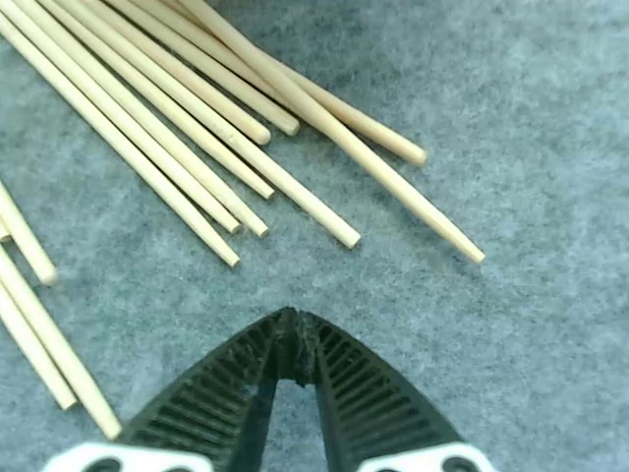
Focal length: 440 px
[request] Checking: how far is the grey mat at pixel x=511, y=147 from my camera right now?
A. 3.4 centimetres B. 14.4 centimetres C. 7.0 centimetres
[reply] B
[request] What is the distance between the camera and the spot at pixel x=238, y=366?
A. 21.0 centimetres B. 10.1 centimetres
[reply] B
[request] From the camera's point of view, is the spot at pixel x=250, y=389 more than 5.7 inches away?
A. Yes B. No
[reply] B
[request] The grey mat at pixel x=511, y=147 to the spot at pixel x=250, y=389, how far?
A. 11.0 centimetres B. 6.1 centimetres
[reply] A
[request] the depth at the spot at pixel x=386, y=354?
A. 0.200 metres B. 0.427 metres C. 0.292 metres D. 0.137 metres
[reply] D
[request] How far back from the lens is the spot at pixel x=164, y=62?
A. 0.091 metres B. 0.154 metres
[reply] B
